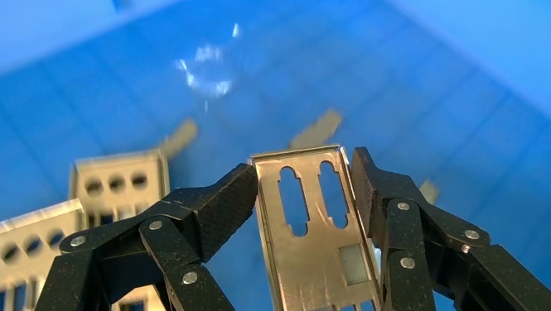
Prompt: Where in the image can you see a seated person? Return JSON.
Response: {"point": null}

Prompt: Along the viewing direction, how far away is pixel x=469, y=172 in cm? Return JSON.
Response: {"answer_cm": 24.2}

Prompt: So which is further, pixel x=529, y=213 or the plate seen at x=313, y=229? Return JSON.
Response: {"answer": "pixel x=529, y=213"}

